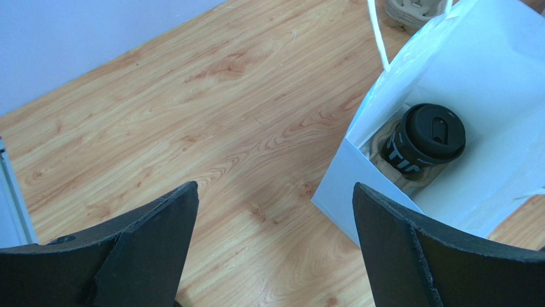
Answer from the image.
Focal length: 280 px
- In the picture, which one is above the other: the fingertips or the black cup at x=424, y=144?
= The black cup at x=424, y=144.
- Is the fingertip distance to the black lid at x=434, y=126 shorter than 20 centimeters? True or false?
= False.
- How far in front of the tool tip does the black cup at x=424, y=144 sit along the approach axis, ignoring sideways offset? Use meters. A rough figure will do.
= 0.16
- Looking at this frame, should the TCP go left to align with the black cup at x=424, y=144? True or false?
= False.
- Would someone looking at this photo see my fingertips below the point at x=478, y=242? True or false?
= False.
